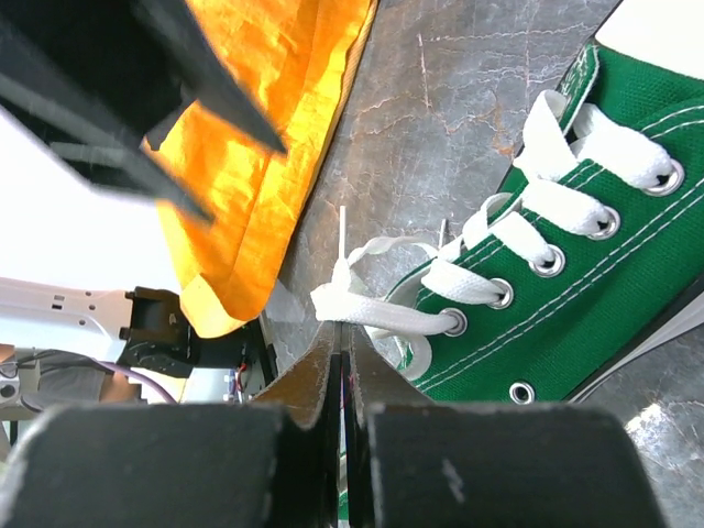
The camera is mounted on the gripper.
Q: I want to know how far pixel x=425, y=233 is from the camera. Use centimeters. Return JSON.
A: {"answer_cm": 26.1}
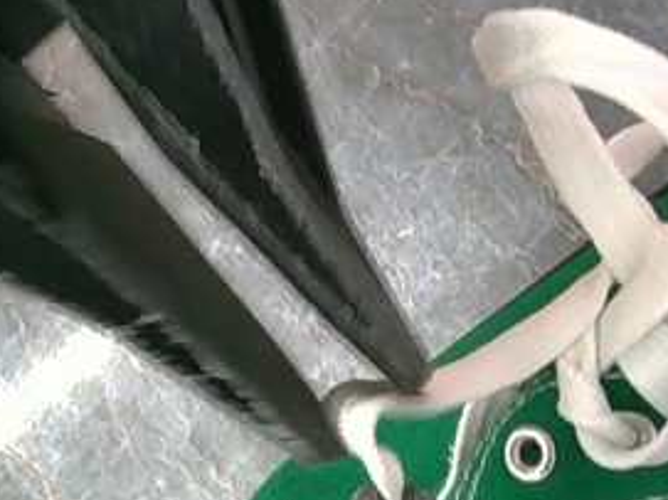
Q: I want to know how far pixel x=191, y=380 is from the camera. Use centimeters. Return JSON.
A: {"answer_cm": 12.4}
